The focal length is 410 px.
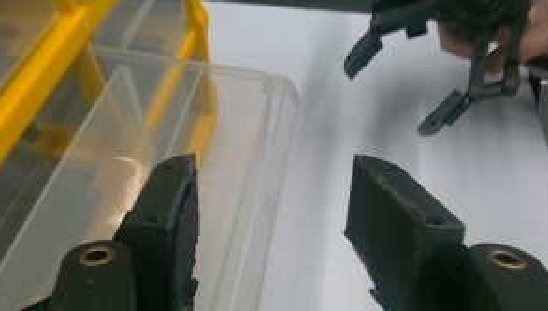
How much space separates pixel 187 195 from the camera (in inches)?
3.41

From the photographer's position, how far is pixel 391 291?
0.085 m

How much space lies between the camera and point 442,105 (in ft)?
1.023

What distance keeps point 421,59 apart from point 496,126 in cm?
11.2

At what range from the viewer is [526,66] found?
39.2 centimetres

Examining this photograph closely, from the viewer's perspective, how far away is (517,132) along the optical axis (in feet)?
1.376

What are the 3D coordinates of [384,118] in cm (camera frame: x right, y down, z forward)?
(11.1, -3.7, 42.3)

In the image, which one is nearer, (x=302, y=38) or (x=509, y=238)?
(x=509, y=238)

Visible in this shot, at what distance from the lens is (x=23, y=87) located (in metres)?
0.140

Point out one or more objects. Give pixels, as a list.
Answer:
- clear drawer (217, 180)

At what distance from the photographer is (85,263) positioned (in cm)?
6.4

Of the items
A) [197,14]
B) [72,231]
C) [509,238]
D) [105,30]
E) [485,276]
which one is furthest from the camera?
[509,238]

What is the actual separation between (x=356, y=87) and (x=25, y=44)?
0.356 meters

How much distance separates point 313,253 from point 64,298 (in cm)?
29.3

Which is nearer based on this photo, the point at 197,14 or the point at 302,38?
the point at 197,14

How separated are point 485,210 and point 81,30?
0.347m

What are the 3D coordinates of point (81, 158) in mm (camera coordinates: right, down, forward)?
(-78, 1, 158)

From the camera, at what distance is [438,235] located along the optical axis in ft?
0.245
